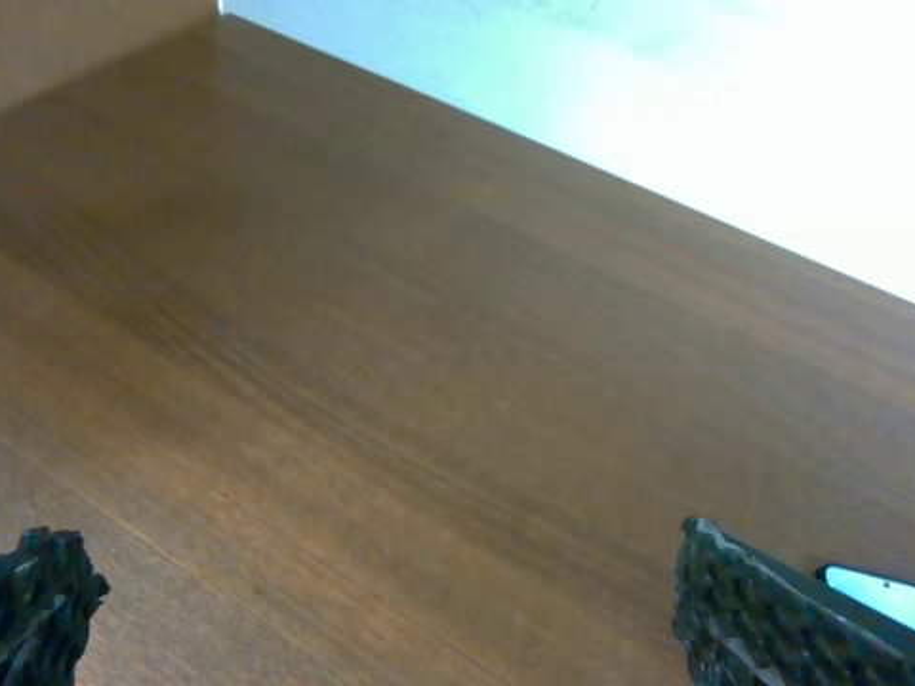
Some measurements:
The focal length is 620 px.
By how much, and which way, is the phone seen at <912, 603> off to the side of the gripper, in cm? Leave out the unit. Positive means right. 29.6
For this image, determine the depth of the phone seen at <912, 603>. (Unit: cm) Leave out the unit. 34.7
